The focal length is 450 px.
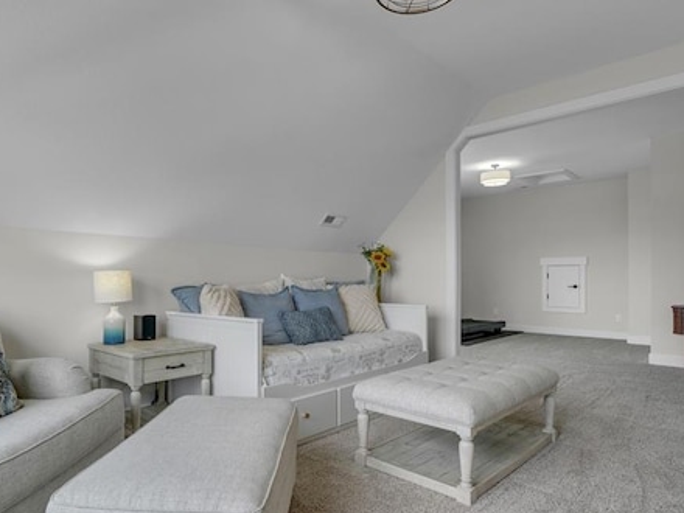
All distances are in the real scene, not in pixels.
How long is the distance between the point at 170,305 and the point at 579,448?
2706 mm

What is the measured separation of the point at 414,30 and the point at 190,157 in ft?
5.24

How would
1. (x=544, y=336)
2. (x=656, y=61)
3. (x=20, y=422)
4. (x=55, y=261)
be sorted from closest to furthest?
(x=20, y=422)
(x=55, y=261)
(x=656, y=61)
(x=544, y=336)

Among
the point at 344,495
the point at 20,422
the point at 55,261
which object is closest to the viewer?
the point at 20,422

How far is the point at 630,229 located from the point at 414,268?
4.07 meters

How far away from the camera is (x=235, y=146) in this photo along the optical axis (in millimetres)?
2922

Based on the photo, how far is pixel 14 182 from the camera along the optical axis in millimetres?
2194

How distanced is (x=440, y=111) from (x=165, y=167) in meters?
2.33

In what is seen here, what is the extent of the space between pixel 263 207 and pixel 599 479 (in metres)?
2.65

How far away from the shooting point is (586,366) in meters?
5.08

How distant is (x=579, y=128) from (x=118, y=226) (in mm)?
4556

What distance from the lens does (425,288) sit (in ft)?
14.7

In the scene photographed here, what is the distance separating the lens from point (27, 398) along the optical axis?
72.1 inches

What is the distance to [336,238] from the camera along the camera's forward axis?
4.45 m

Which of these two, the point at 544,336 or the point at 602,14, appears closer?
the point at 602,14

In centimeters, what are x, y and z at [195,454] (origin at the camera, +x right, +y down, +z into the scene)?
(-44, 59, 127)

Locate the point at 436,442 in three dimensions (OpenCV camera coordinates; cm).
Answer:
(53, 108, 267)

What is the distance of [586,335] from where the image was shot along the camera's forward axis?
7.46 metres

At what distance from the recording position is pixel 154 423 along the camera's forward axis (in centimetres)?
154

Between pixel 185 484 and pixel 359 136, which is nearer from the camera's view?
pixel 185 484

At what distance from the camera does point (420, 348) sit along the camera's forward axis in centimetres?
375

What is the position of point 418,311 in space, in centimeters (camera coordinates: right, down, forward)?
(61, 46, 380)

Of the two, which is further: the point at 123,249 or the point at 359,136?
the point at 359,136
